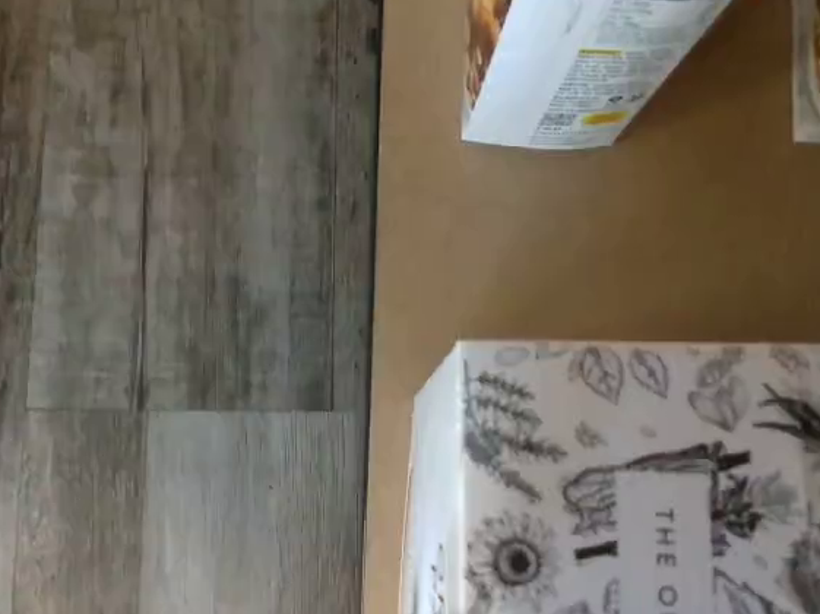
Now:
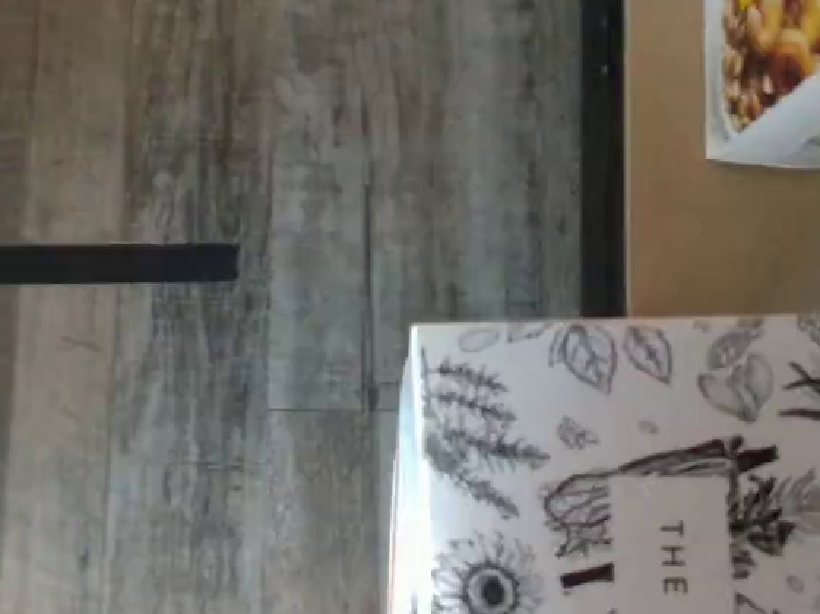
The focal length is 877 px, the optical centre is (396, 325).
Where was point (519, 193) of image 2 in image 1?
[309, 177]
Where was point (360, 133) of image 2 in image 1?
[139, 113]
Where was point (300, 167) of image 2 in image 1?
[73, 148]
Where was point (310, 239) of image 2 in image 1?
[81, 225]
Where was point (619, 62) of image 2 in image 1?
[380, 33]
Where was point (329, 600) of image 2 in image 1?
[85, 612]
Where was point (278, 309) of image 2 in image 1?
[43, 301]
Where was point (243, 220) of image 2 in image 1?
[8, 205]
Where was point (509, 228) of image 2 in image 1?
[297, 215]
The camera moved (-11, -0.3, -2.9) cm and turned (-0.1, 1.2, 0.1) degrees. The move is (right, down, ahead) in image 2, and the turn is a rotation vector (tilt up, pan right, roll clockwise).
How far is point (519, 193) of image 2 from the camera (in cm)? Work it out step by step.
In image 1: (309, 177)
Lens distortion: small
Corrected for the turn = (309, 177) rotated by (0.1, -1.2, -0.1) degrees = (290, 175)
Disparity in x = 290 − 519 = -229 px
Pixels from centre = 290 − 396 = -106 px
Depth = (focal length × move right − pixels from centre × move ahead) ÷ disparity = (877 × (-11) − (-106) × (-2.9)) ÷ (-229) = (-9647 − 307.4) ÷ (-229) = -9954.4 ÷ (-229) = 43.5 cm
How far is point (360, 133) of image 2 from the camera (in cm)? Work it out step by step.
In image 1: (139, 113)
Lens distortion: small
Corrected for the turn = (139, 113) rotated by (0.1, -1.2, -0.1) degrees = (118, 110)
Disparity in x = 118 − 360 = -242 px
Pixels from centre = 118 − 396 = -278 px
Depth = (focal length × move right − pixels from centre × move ahead) ÷ disparity = (877 × (-11) − (-278) × (-2.9)) ÷ (-242) = (-9647 − 806.2) ÷ (-242) = -10453.2 ÷ (-242) = 43.2 cm
